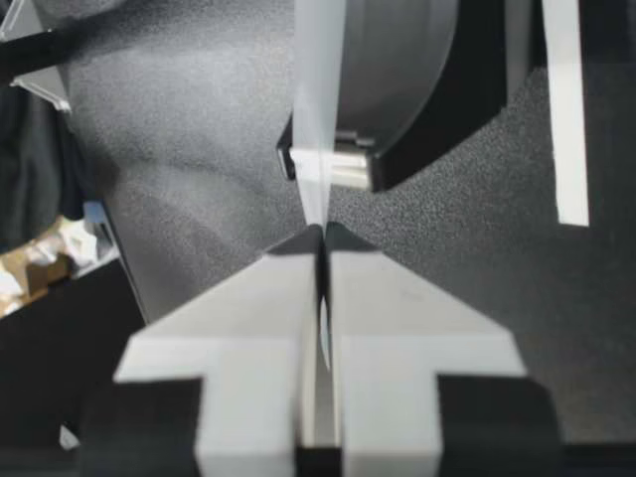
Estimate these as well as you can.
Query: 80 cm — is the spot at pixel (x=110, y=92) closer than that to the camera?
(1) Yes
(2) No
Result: (1)
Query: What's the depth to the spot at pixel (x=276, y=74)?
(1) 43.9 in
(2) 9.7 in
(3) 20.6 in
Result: (2)
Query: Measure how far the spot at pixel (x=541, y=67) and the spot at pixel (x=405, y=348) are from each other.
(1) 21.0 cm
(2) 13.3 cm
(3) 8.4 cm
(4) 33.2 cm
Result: (2)
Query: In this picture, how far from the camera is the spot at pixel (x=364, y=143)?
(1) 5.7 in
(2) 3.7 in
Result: (1)
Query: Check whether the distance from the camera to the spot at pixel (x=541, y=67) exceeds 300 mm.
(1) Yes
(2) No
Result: (2)
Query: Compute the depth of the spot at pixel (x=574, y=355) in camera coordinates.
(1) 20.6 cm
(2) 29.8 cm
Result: (1)
